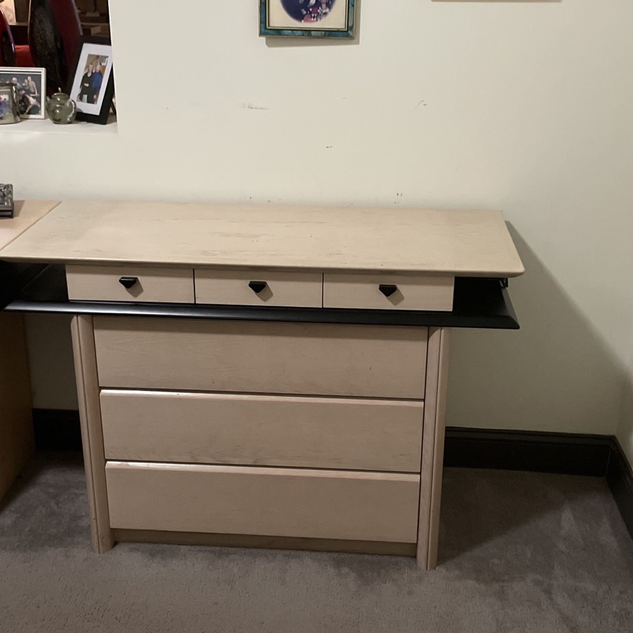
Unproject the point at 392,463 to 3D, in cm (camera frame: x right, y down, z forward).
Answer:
(18, 34, 186)

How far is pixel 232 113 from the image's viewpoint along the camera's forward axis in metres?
2.09

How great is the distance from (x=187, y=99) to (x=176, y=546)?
1.16 meters

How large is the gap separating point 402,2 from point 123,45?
0.71m

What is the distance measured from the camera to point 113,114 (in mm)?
2309

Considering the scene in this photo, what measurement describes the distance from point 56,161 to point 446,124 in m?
1.05

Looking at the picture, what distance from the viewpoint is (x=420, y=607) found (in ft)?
6.02

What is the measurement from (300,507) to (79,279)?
745mm

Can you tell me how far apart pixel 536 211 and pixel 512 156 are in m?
0.16

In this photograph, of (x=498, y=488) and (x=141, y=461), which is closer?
(x=141, y=461)

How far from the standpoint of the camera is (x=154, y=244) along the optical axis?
1780 mm

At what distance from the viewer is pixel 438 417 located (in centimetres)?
180

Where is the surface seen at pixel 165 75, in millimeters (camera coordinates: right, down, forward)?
(-391, -622, 2069)

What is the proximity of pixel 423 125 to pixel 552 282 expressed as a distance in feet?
1.83

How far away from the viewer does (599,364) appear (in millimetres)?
2264

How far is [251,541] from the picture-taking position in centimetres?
201

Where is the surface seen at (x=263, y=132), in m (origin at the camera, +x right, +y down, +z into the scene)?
(-0.14, -0.49, 2.11)

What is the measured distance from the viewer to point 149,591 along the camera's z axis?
1867 millimetres

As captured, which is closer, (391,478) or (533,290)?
(391,478)

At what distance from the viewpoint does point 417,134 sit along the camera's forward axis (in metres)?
2.08

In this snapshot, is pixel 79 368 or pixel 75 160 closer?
pixel 79 368
